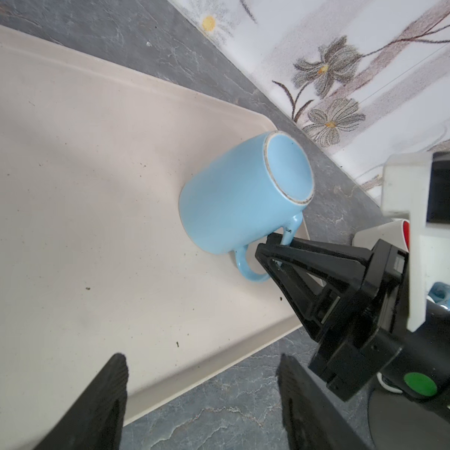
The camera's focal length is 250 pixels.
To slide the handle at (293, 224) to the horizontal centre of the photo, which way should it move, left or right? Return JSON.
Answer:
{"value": "left"}
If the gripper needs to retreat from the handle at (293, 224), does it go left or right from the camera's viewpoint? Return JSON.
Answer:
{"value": "left"}
